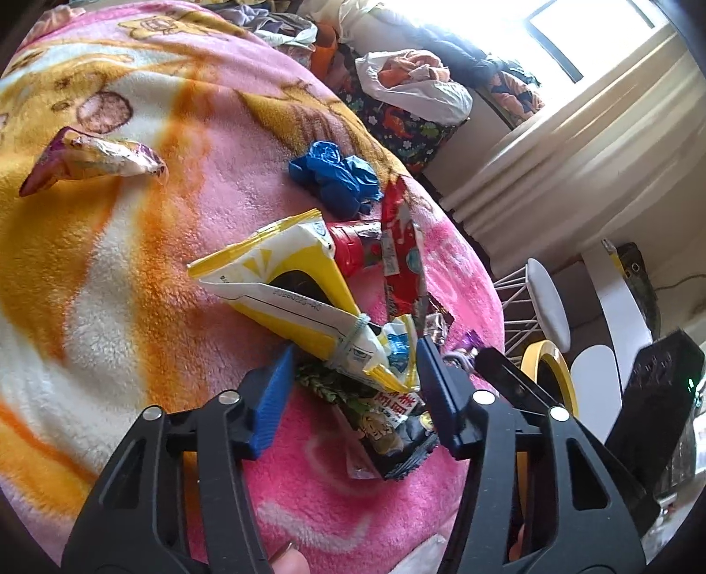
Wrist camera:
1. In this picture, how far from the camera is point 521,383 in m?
Somewhere near 0.125 m.
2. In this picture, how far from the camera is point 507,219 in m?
Estimated at 1.179 m.
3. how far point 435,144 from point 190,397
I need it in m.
Somewhere around 1.169 m.
